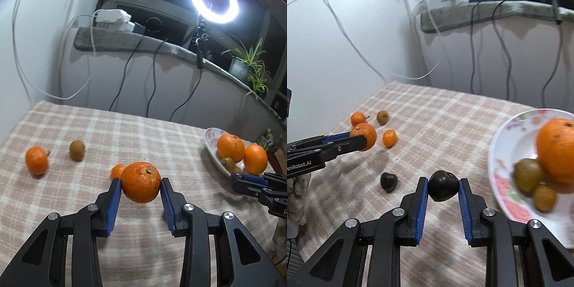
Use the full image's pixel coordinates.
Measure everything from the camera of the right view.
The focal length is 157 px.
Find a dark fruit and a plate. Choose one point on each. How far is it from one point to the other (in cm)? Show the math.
Dark fruit: pixel (442, 185), depth ≈ 11.1 cm
Plate: pixel (501, 140), depth ≈ 16.7 cm
Offset across the image ≈ 7.5 cm
Depth offset = 16.7 - 11.1 = 5.6 cm
Straight-line distance = √(offset across the image² + depth offset²) = √(7.5² + 5.6²) = 9.4 cm
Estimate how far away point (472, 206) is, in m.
0.083
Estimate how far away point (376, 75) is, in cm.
40.7
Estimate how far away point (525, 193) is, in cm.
13.6
